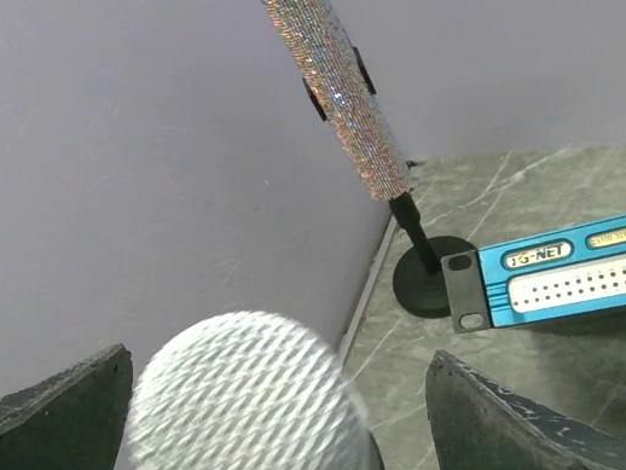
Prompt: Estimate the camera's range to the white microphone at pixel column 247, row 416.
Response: 9.0cm

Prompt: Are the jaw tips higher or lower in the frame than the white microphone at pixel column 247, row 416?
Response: higher

